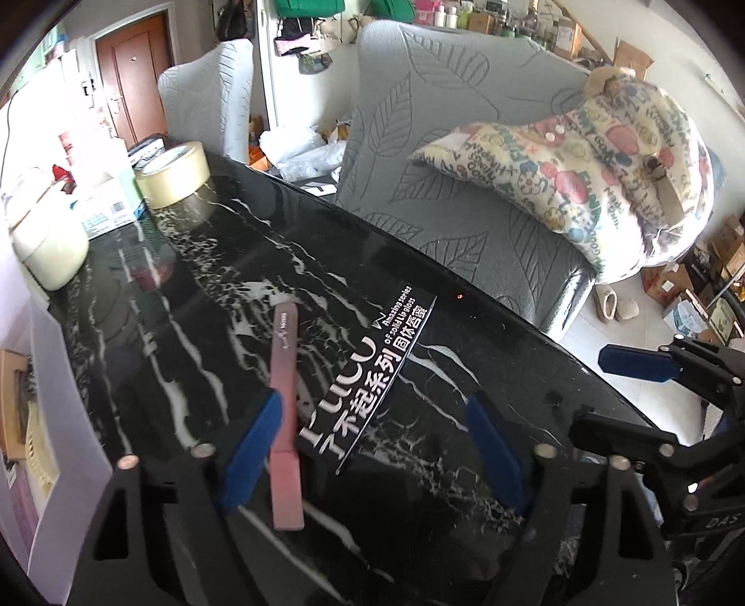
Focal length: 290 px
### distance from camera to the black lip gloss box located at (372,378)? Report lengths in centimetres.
In this image, the depth of the black lip gloss box located at (372,378) is roughly 14.3cm.

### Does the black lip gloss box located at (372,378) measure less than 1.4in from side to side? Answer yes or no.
yes

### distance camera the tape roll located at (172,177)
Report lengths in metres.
The z-distance from the camera to the tape roll located at (172,177) is 0.255m.

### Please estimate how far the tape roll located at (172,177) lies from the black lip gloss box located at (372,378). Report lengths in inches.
The segment joining the tape roll located at (172,177) and the black lip gloss box located at (372,378) has a length of 13.2in.

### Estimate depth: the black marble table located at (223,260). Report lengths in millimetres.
The range from the camera to the black marble table located at (223,260) is 217mm.

